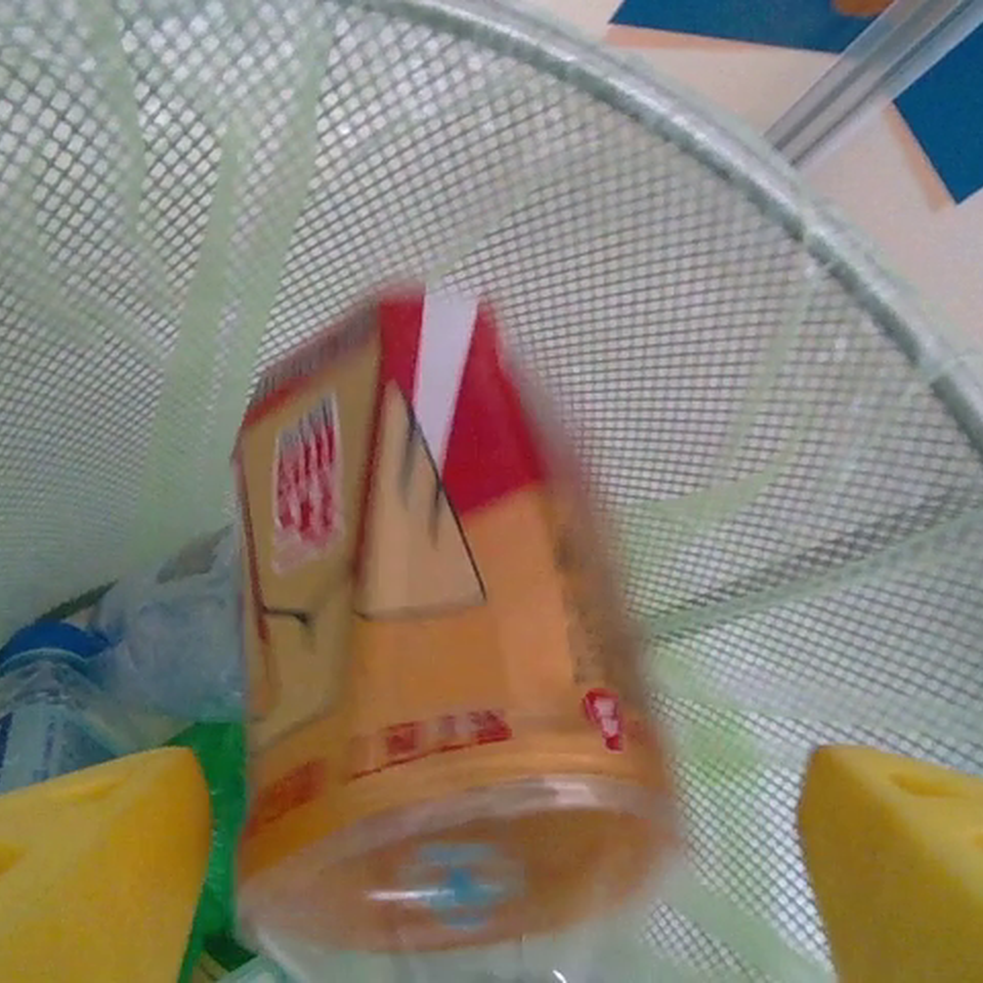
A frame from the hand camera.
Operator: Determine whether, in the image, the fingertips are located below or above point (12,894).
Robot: above
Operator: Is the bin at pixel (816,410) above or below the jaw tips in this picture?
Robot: above
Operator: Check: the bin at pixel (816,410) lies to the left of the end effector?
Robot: no
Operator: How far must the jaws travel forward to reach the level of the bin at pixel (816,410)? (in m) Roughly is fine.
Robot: roughly 0.11 m
